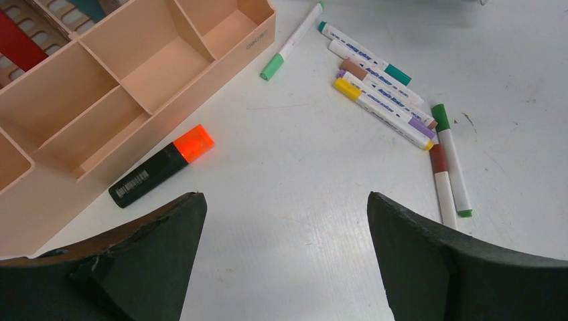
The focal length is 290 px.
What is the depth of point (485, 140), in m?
0.316
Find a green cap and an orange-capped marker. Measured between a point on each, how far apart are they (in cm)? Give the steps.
Green cap: pixel (270, 68), depth ≈ 31.4 cm
Orange-capped marker: pixel (190, 146), depth ≈ 27.9 cm
Offset in the image plane ≈ 11.5 cm
Depth offset = 31.4 − 27.9 = 3.5 cm
Total distance = √(offset in the image plane² + depth offset²) = √(11.5² + 3.5²) = 12.0 cm
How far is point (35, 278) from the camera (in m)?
0.051
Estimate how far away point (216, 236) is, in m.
0.272
